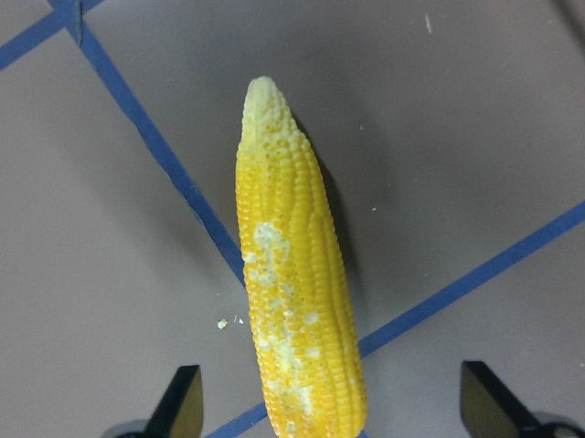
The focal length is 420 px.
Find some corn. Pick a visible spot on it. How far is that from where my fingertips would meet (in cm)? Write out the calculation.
Where the fingertips would meet: at (327, 372), depth ~ 16.0 cm
Corn: at (302, 318), depth ~ 19.4 cm
Ahead = object depth - fingertip depth = 19.4 - 16.0 = 3.4 cm
Right of the fingertips ~ -0.9 cm
Down from the fingertips ~ -1.2 cm
Total distance = sqrt(ahead**2 + right**2 + down**2) = sqrt(3.4**2 + (-0.9)**2 + (-1.2)**2) = 3.7 cm
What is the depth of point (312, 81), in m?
0.225
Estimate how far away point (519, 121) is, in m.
0.229
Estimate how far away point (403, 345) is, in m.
0.244
